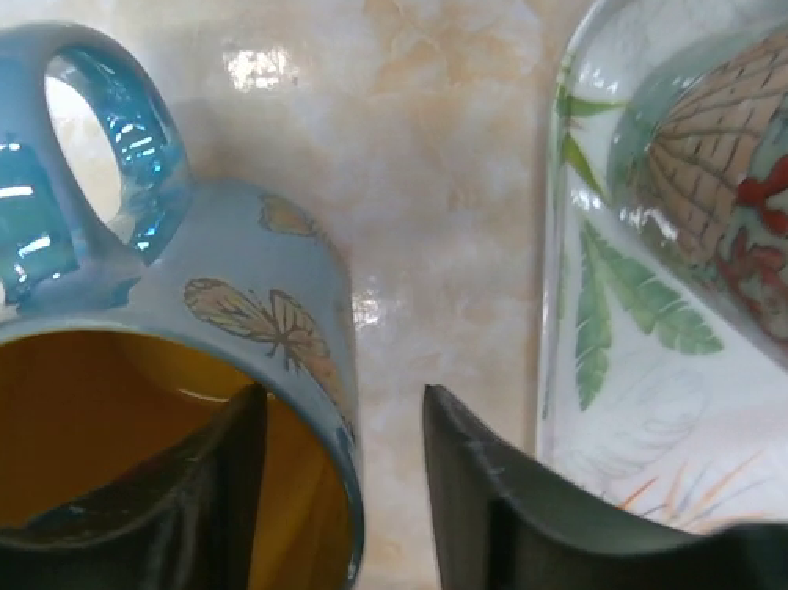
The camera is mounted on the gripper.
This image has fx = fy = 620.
Between the mug at (135, 317) and the leaf-patterned tray at (666, 415), the end-of-arm tool is nearest to the mug.
